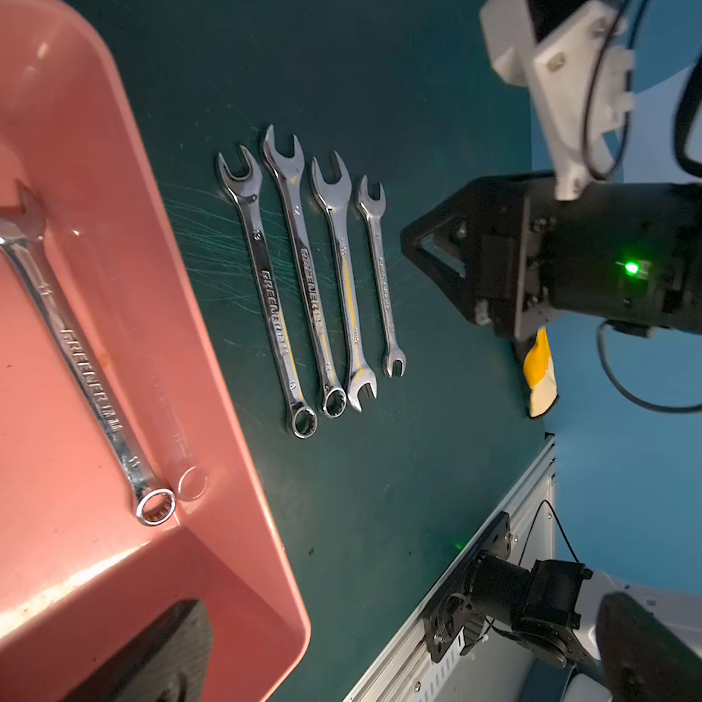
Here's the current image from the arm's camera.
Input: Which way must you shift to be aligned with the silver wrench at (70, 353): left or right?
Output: Left
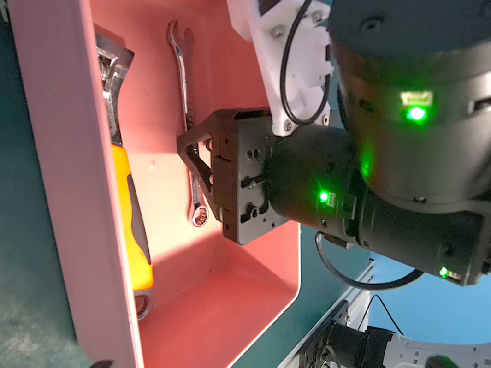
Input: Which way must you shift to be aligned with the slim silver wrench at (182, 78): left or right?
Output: Left
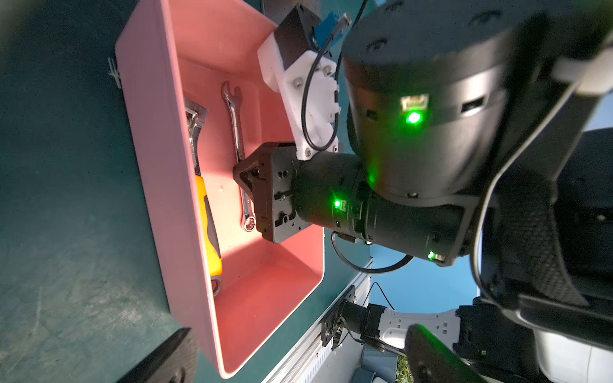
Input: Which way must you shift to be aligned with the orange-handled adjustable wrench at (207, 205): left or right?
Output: Left
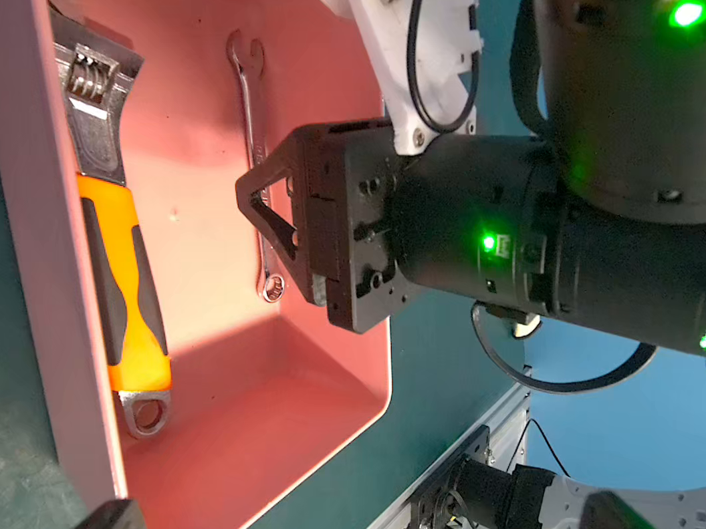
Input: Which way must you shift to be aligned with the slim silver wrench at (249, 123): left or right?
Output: Left
